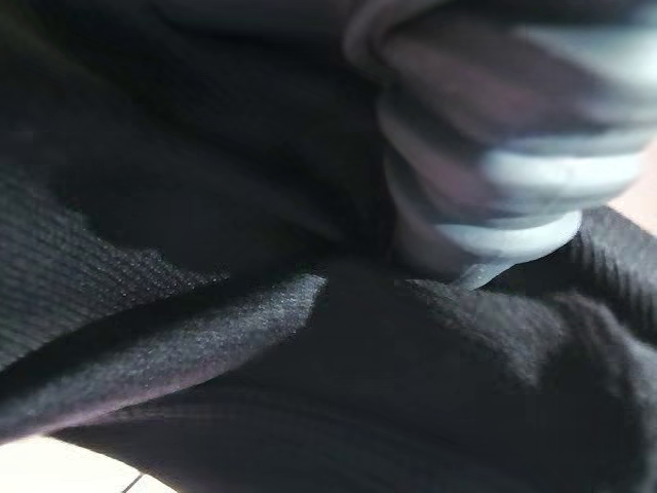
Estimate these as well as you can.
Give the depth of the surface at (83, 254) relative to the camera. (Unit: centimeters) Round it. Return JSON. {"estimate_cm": 8}
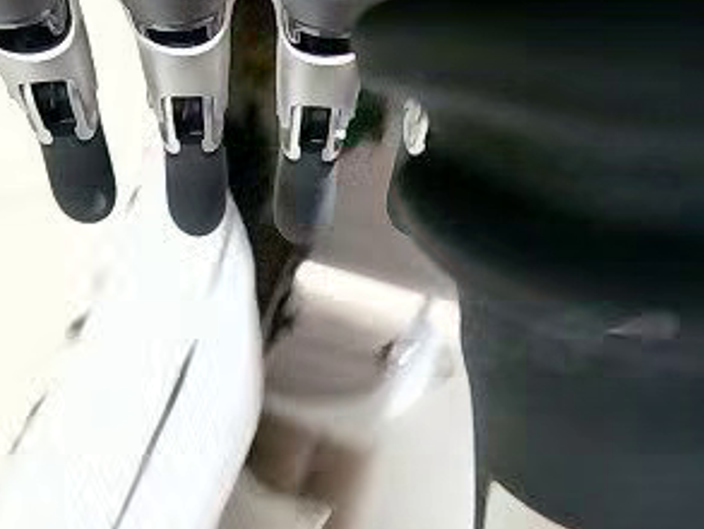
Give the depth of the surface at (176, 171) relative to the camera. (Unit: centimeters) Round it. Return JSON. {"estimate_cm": 18}
